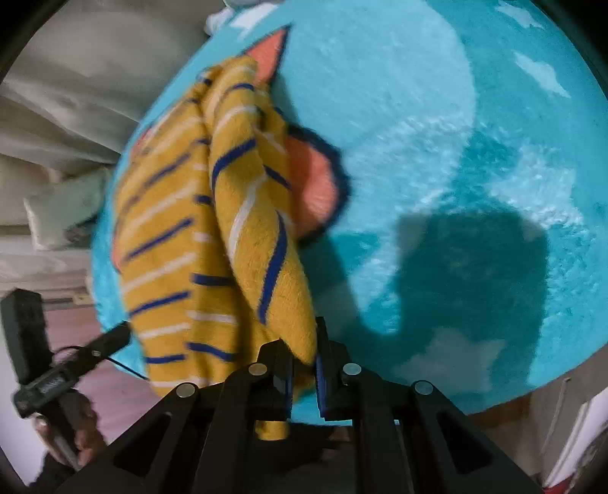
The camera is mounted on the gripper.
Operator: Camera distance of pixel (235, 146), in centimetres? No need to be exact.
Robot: 10cm.
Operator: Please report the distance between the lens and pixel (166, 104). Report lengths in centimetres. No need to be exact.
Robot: 27cm.
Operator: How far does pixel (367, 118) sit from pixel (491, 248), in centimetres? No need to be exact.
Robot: 10cm.
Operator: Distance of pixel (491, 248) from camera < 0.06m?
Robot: Nope.
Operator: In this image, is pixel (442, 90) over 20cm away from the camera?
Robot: Nope.
